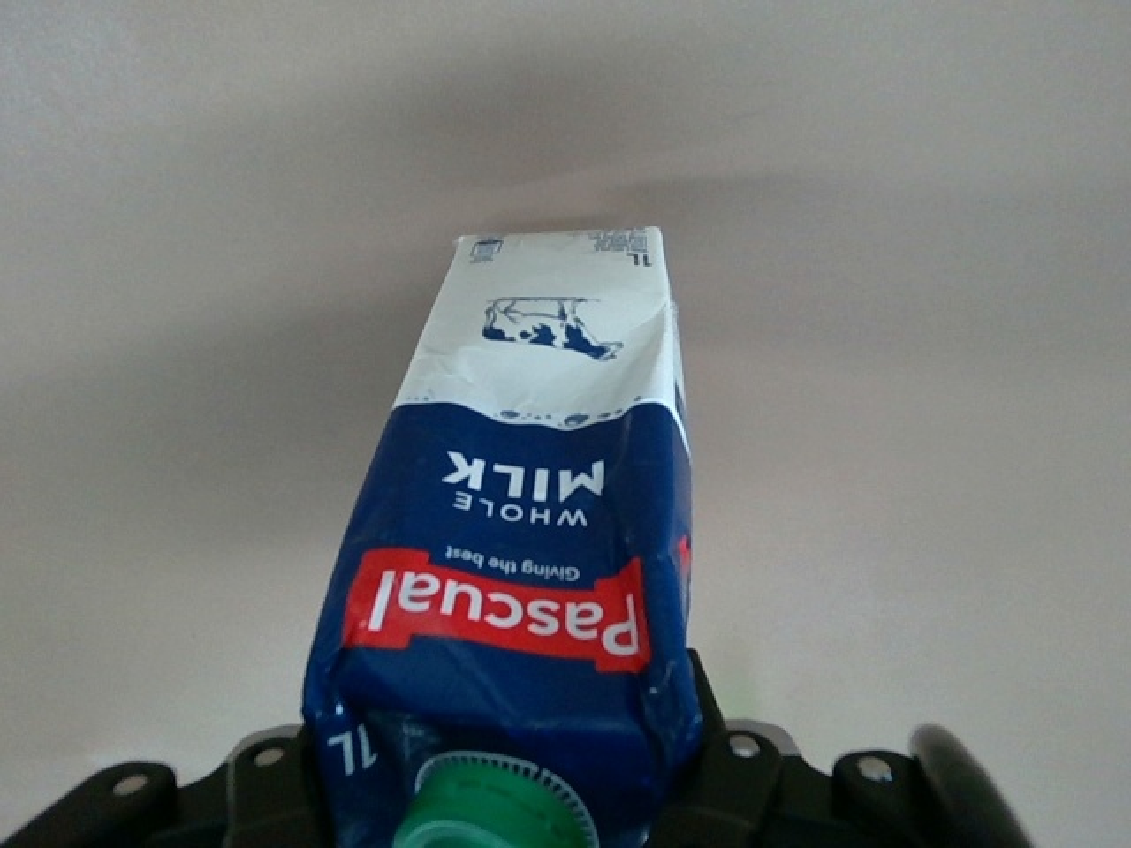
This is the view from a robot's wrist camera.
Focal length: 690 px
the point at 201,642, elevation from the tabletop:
0.000 m.
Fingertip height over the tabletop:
0.207 m.
